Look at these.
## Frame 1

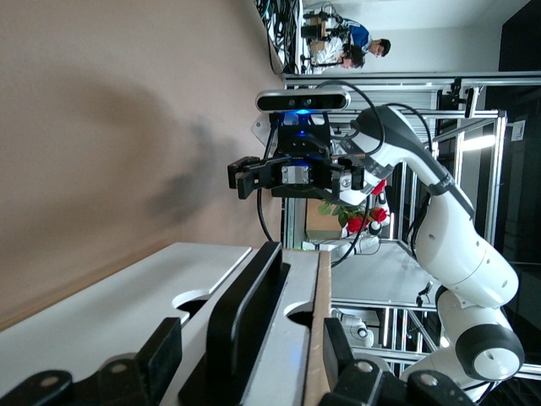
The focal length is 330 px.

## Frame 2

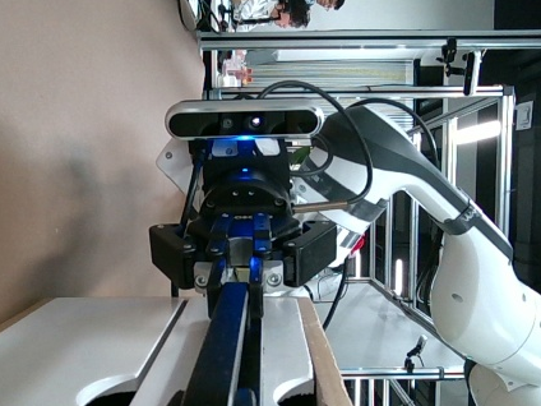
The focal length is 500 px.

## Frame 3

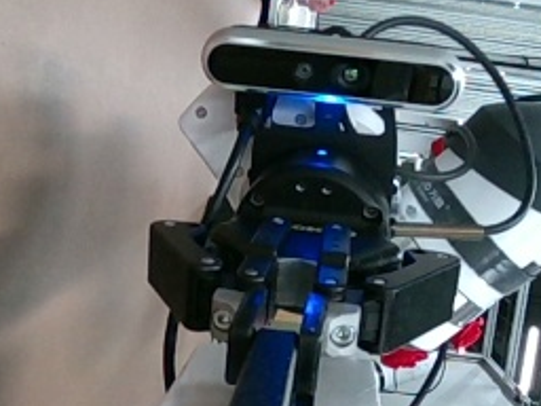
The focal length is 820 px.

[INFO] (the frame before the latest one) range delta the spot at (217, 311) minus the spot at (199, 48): -115.7 centimeters
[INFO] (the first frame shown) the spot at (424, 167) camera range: 53.0 centimeters
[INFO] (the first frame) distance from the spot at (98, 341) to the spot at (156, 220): 21.8 centimeters
